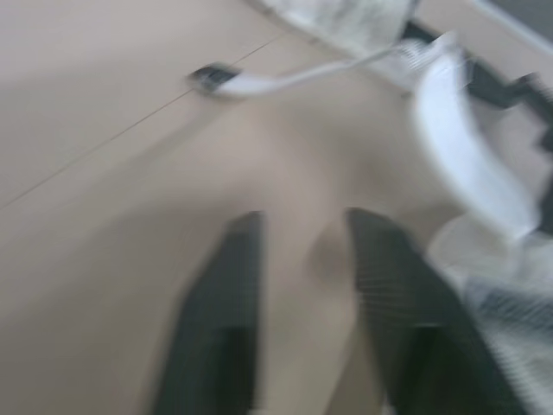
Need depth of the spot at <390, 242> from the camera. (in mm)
Estimated at 77mm.

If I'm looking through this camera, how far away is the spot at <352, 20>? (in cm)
Roughly 24.3cm.

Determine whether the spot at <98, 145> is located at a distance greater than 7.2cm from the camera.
Yes

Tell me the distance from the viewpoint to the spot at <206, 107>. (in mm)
Around 174mm.

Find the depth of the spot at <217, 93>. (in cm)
It's 18.3cm away.

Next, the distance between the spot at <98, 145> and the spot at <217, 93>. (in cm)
Close to 6.8cm.

